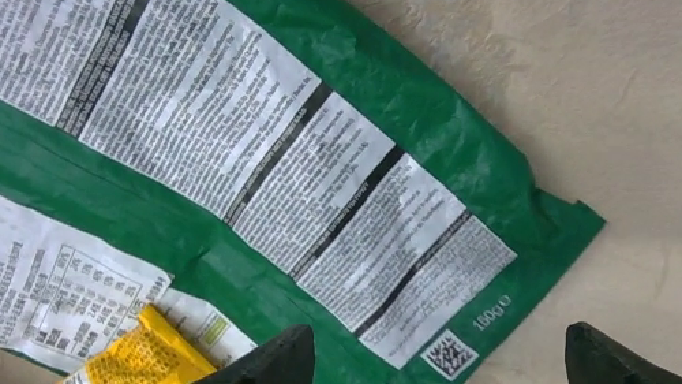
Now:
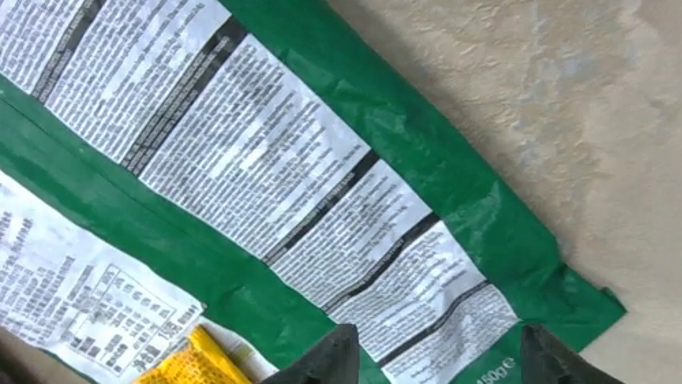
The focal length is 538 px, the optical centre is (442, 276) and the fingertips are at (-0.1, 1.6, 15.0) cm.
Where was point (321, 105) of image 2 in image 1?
[263, 35]
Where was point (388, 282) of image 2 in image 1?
[356, 231]
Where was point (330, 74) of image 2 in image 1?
out of view
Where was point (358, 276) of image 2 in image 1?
[322, 227]
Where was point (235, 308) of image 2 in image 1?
[204, 275]
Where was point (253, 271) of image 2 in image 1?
[216, 232]
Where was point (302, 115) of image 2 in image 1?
[245, 48]
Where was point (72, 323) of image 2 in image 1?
[34, 316]
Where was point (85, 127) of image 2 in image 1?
[8, 88]
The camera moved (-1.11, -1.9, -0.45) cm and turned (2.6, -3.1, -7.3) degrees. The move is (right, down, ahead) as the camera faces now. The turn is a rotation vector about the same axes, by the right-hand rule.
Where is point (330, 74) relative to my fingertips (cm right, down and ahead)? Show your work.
Match in image 1: out of view, so can't triangulate
Depth by eye ~ 15.1 cm
Right of the camera = (x - centre x) * depth / focal length = (330 - 442) * 15.1 / 538 = -3.1 cm
Down from the camera = (y - centre y) * depth / focal length = (74 - 276) * 15.1 / 538 = -5.7 cm
From the fingertips = (right, down, depth) - fingertips = (-3.1, -5.7, 15.1) - (-0.1, 1.6, 15.0) = (-3.0, -7.3, 0.1) cm
Between the fingers? no
